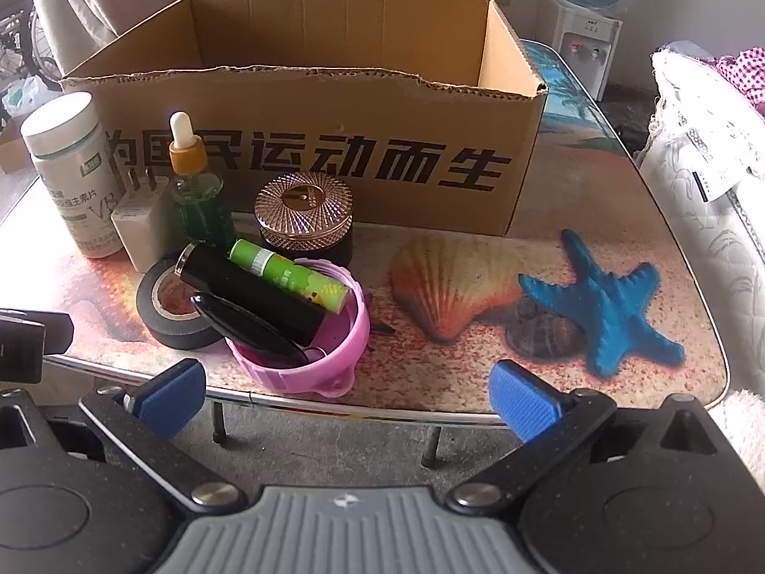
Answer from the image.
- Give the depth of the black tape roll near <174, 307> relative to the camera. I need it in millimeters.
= 251
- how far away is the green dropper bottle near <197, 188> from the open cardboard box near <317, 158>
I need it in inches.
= 3.0
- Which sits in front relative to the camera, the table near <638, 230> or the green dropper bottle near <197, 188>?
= green dropper bottle
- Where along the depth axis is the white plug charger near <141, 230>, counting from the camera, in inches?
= 9.9
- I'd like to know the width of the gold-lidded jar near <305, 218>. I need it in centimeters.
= 5.5
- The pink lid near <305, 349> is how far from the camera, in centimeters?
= 22.2
